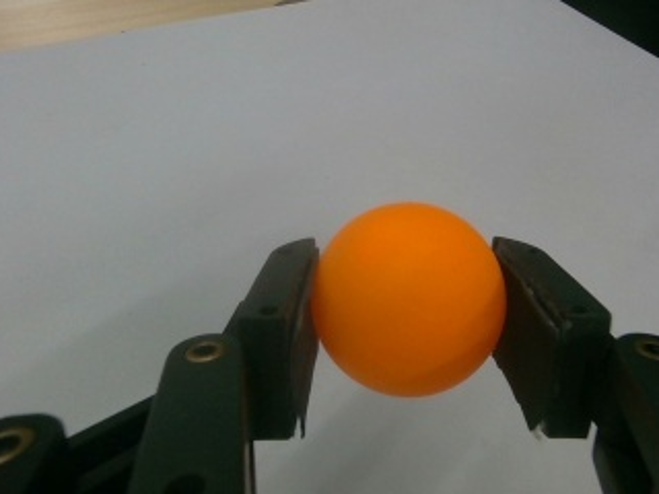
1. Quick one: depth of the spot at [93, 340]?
16.2 cm.
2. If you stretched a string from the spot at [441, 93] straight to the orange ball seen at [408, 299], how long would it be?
25.9 cm.
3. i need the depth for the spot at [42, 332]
16.1 cm.
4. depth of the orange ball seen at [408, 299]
6.7 cm.
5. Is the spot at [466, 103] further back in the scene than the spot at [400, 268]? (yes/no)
Yes.
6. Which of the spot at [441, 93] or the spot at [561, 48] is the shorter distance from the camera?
The spot at [441, 93].
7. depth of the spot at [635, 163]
28.0 cm.
